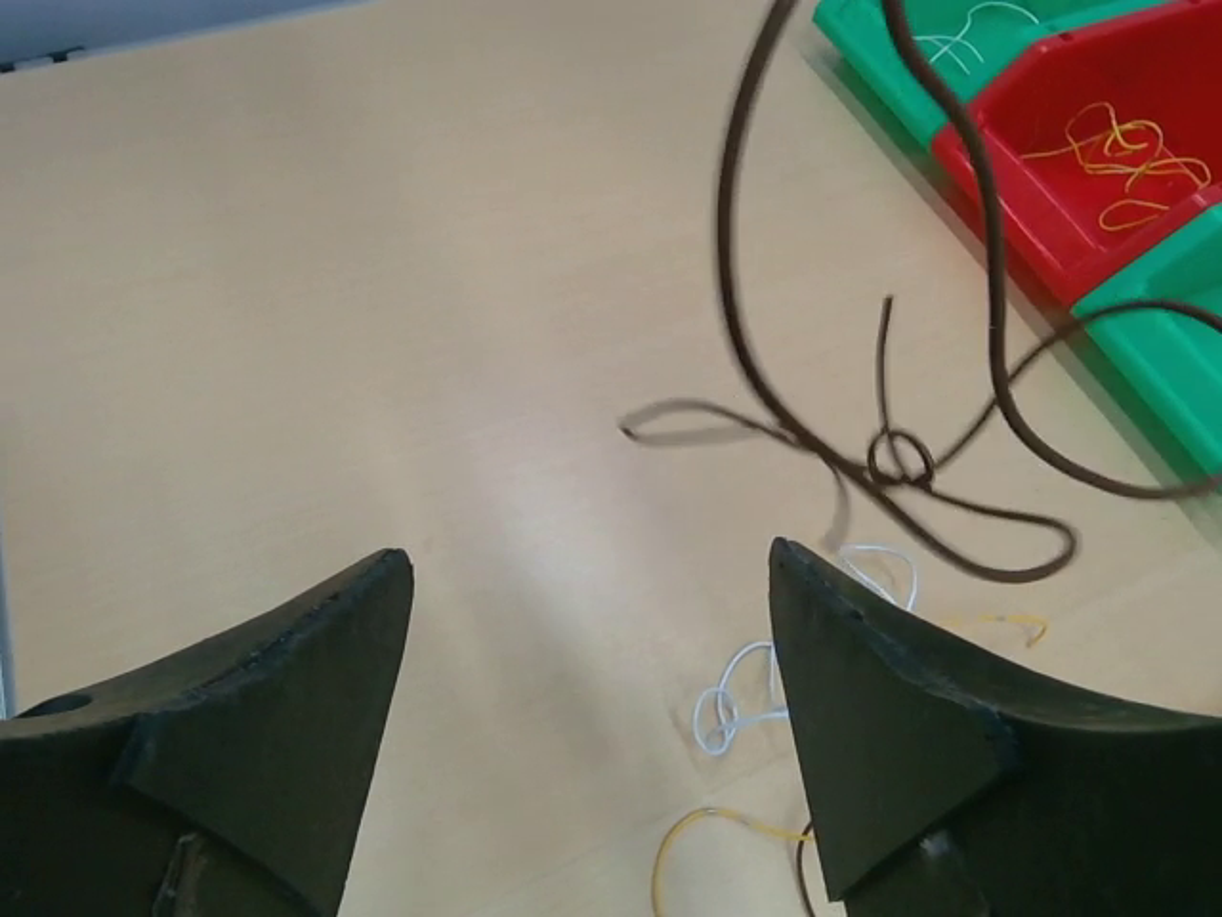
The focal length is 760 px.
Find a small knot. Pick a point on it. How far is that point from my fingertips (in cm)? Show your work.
Where the fingertips would meet: at (588, 561), depth ≈ 14.9 cm
Small knot: at (888, 438), depth ≈ 35.8 cm
Forward = object depth − fingertip depth = 35.8 − 14.9 = 20.9 cm
Right of the fingertips ≈ 13.5 cm
Down from the fingertips ≈ -3.1 cm
Straight-line distance = √(forward² + right² + down²) = √(20.9² + 13.5² + (-3.1)²) = 25.1 cm
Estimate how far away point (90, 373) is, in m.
0.349
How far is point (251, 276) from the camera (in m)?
0.379
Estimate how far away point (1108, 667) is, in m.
0.314
